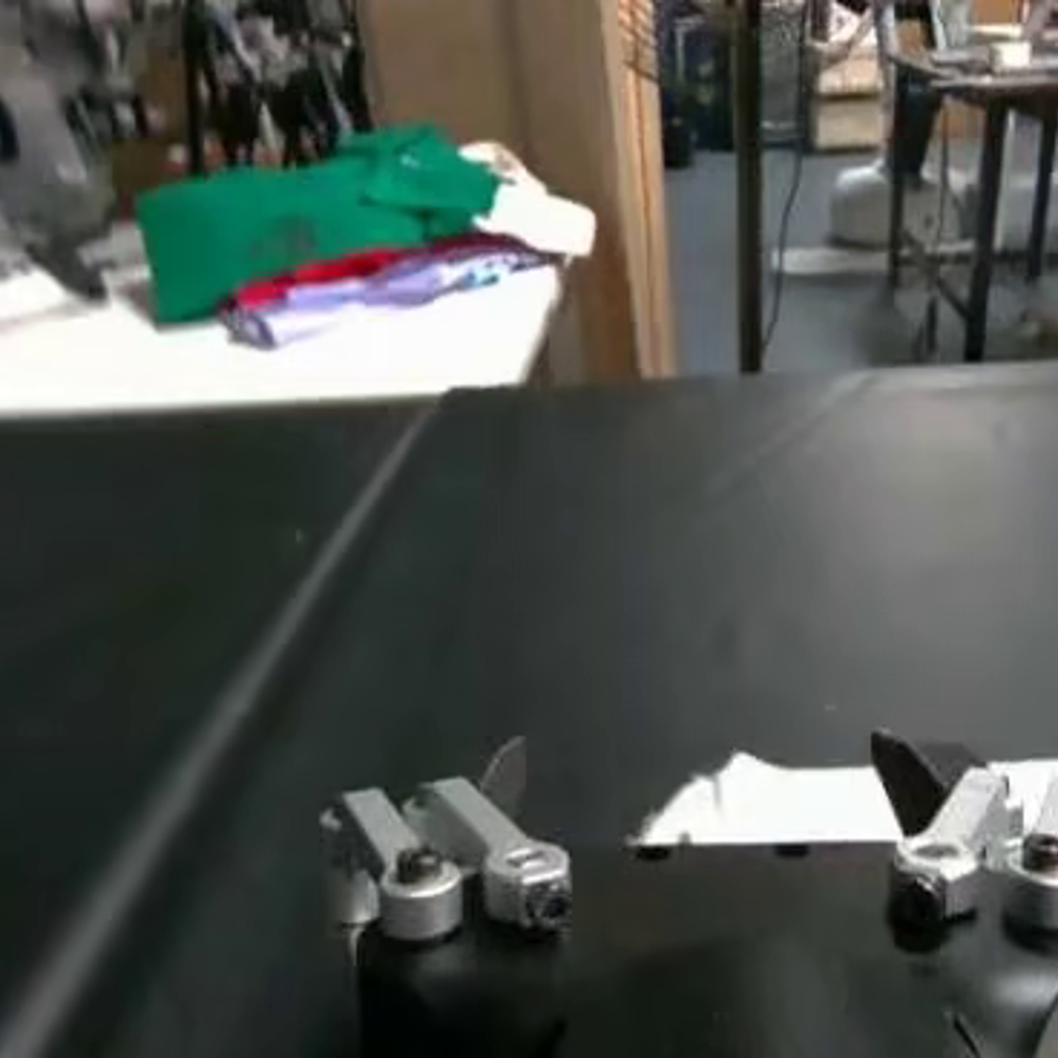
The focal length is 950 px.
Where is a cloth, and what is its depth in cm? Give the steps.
Position in the image: (240, 225)
Endpoints: (150, 259), (486, 170)
Size in the image = sqrt((486 - 150)**2 + (259 - 170)**2) = 348 px
Real size ~ 28.1 cm
Distance from the camera = focal length * real size / size in the image = 950 * 28.1 / 348 = 76.7 cm
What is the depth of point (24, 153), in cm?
210.0
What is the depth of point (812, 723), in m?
0.306
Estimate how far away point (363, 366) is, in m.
0.629
